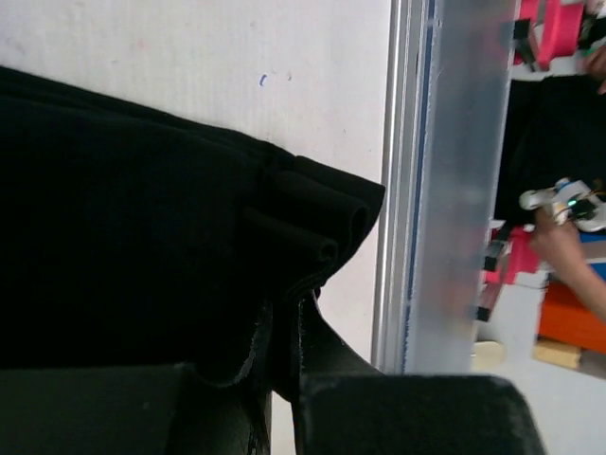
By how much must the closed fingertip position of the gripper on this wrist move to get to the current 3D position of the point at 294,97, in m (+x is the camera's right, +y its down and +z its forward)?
(0.001, -0.083, 0.014)

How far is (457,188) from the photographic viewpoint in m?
0.45

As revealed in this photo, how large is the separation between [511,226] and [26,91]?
86.2 centimetres

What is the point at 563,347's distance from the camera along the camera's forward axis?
2.02 metres

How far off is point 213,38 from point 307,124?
63mm

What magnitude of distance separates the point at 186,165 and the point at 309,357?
0.227 ft

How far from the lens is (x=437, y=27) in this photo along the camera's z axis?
30.5 cm

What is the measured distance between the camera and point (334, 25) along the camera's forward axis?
181 mm

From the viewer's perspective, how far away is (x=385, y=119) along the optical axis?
0.25 metres

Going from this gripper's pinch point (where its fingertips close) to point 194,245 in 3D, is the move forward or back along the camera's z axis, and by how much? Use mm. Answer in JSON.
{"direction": "back", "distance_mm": 29}

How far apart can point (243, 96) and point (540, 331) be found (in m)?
2.39

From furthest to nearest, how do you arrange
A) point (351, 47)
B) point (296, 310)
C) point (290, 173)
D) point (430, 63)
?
point (430, 63) > point (351, 47) > point (290, 173) > point (296, 310)

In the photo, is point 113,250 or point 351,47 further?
point 351,47

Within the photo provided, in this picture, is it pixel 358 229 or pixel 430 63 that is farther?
pixel 430 63

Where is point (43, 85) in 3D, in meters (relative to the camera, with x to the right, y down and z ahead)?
(-0.060, -0.033, 0.082)

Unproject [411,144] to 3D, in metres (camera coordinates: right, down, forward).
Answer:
(0.080, -0.068, 0.290)

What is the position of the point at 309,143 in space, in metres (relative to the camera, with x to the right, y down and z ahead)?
(0.000, -0.042, 0.177)

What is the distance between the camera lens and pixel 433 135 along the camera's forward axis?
1.100ft

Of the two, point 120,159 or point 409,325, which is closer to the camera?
point 120,159

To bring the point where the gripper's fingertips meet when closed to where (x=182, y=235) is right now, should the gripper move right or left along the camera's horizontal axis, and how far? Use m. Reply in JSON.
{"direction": "left", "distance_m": 0.032}

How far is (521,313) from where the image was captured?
2.12m

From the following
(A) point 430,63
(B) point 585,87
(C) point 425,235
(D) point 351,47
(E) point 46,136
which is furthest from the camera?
(B) point 585,87

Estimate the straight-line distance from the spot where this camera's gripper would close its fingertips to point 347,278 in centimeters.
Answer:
9.3

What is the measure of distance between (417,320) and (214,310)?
0.953ft

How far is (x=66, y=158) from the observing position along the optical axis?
8.6 cm

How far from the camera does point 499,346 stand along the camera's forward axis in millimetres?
2182

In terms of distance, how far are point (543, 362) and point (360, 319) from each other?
2.32 m
